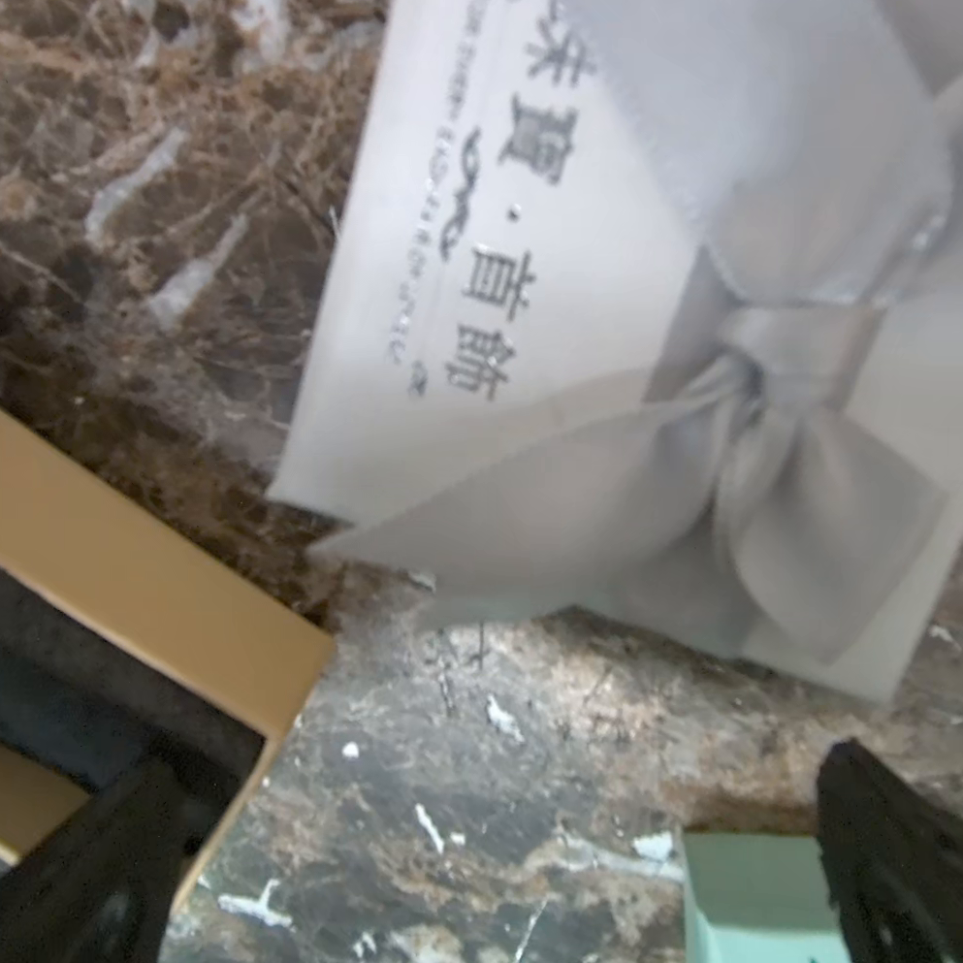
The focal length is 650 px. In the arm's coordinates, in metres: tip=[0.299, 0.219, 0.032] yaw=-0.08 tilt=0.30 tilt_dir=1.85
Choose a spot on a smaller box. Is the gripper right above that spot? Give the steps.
Smaller box: pixel (755, 927)
Where the gripper would land: (512, 692)
Gap right in the image ≈ 0.040 m
Gap up in the image ≈ -0.025 m
Image right, in the arm's axes = (cos(yaw), sin(yaw)) = (cos(-0.08), sin(-0.08)) = (0.997, -0.080)
Image up, in the arm's axes = (-sin(yaw), cos(yaw)) = (0.080, 0.997)
Move = gap right * image right + gap up * image up = 0.040 * (0.997, -0.080) + (-0.025) * (0.080, 0.997) = (0.038, -0.028) m
New position = tip + move = (0.299, 0.219) + (0.038, -0.028) = (0.337, 0.191) m
Length of the move = sqrt(0.038^2 + (-0.028)^2) = 0.047 m
Lined up (within 0.02 m)? 0.047 >= 0.02, so no
